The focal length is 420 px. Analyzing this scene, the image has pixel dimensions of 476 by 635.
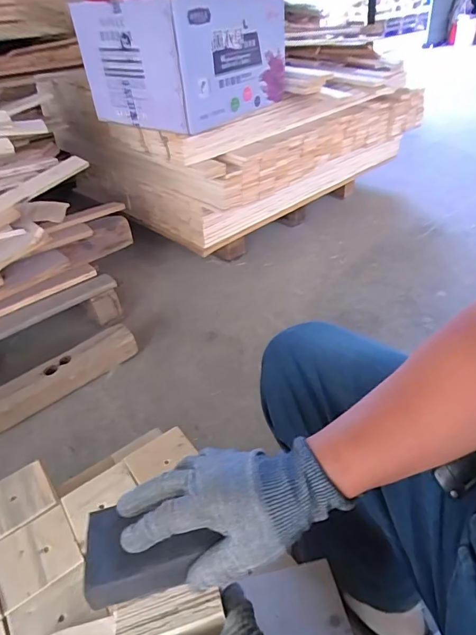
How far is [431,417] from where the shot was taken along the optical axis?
1.177ft

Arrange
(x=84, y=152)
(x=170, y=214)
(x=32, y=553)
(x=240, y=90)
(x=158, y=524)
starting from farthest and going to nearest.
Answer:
(x=84, y=152), (x=170, y=214), (x=240, y=90), (x=32, y=553), (x=158, y=524)

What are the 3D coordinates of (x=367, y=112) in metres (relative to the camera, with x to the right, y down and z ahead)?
(0.503, -0.795, 1.594)

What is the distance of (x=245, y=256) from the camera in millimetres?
1654

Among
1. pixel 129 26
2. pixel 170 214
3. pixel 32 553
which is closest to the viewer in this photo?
pixel 32 553

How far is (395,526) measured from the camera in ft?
1.452

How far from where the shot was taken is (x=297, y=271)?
153.7 centimetres

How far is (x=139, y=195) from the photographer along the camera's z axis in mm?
1600

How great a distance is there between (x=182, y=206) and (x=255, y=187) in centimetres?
26.0

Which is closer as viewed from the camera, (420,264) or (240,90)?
(240,90)

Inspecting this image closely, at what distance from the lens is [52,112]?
1.690 m

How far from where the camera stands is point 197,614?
367 mm

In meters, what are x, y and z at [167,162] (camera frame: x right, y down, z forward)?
(-0.211, -0.465, 1.247)

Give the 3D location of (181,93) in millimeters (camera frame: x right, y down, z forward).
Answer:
(-137, -540, 999)

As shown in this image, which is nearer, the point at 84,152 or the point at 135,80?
the point at 135,80

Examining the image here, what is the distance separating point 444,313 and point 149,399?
920 millimetres

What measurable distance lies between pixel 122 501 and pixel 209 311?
41.17 inches

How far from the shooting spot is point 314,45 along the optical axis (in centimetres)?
170.3

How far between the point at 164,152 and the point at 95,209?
1.013 feet

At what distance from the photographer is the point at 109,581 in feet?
1.187

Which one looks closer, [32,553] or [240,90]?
[32,553]

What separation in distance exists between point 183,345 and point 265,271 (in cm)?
43.9

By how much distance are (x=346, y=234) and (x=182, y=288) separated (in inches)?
28.42
